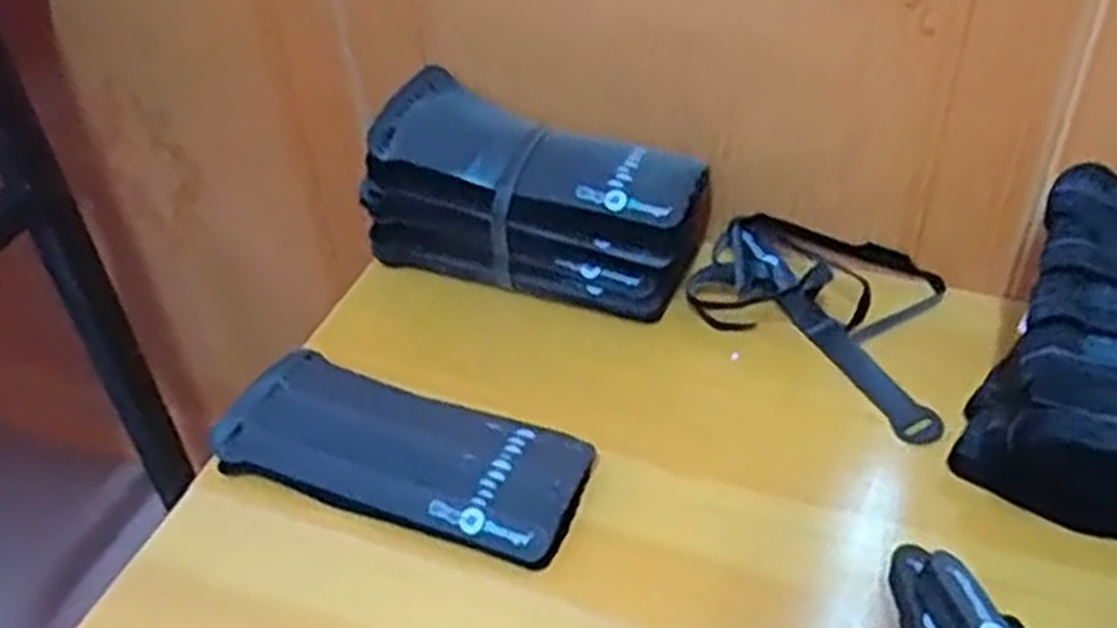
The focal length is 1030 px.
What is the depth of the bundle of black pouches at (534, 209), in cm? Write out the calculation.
Edges: (367, 136), (696, 253)
Physical span ≈ 22.3 cm
Span in pixels = √((696 − 367)² + (253 − 136)²) = 349 px
Depth = focal length × physical span ÷ span in pixels = 1030 × 22.3 ÷ 349 = 65.8 cm
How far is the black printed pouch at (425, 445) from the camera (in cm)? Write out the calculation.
Edges: (232, 404), (575, 511)
Physical span ≈ 19.4 cm
Span in pixels = √((575 − 232)² + (511 − 404)²) = 359 px
Depth = focal length × physical span ÷ span in pixels = 1030 × 19.4 ÷ 359 = 55.7 cm
